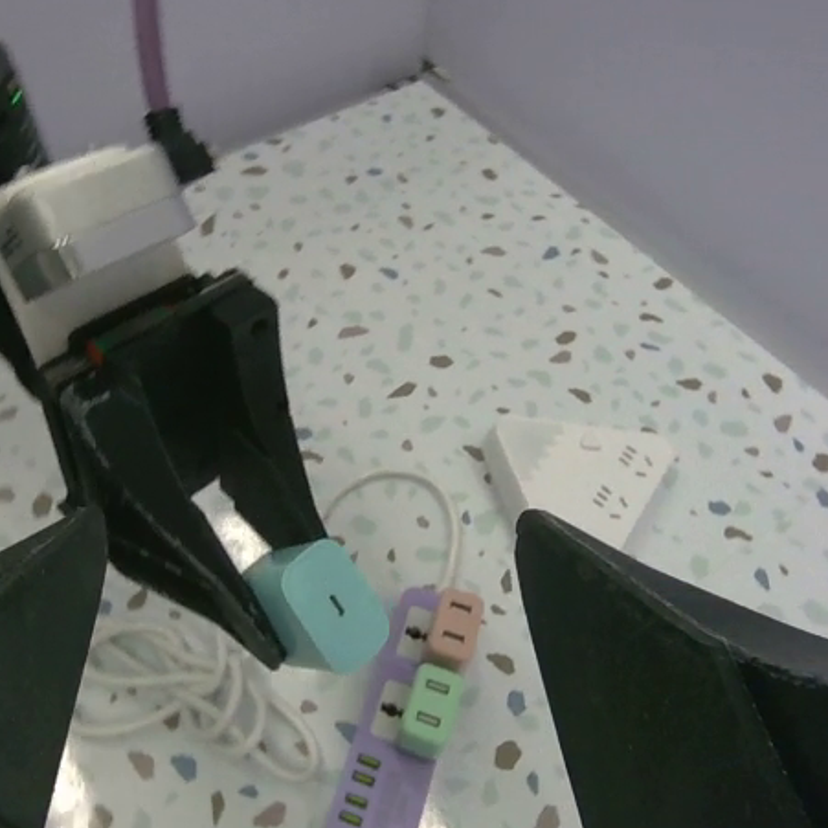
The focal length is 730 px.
The horizontal direction the white adapter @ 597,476 must move in the image to reach the teal charger plug is left.
Going from the white adapter @ 597,476 to the teal cube @ 434,704 in camera left/right, up/down and forward/back terms: 5.2 inches to the left, 4.5 inches down and 4.6 inches back.
The way the teal charger plug must go, vertically in the frame, to land at the white adapter is up.
The depth of the teal charger plug relative to the teal cube @ 434,704, from the camera's perspective: closer.
